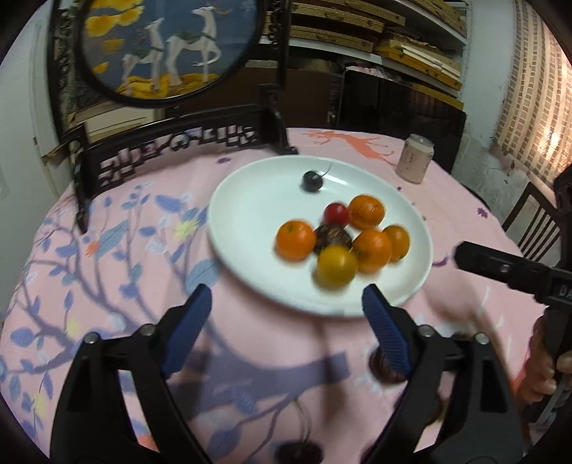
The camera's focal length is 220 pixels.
Q1. Give the depth of the point at (196, 329) relative to the camera.
a. 4.3 cm b. 9.2 cm c. 13.3 cm d. 6.3 cm
A1. b

Q2. Report the depth value at the point at (344, 172).
a. 32.2 cm b. 21.6 cm c. 14.5 cm d. 47.9 cm
A2. a

Q3. Work out how far the point at (426, 302) is from the camera's viewpoint.
a. 19.1 cm b. 135.9 cm c. 70.6 cm d. 36.7 cm
A3. a

Q4. Compare the point at (462, 167) with the point at (204, 193): which one is closer to the camera?
a. the point at (204, 193) b. the point at (462, 167)
A4. a

Q5. So how far away from us is the point at (469, 289) in this picture?
a. 80.1 cm b. 20.1 cm c. 31.9 cm d. 50.5 cm
A5. b

Q6. How far away from the viewer does the point at (190, 168) sit?
a. 33.4 cm b. 50.5 cm
A6. a

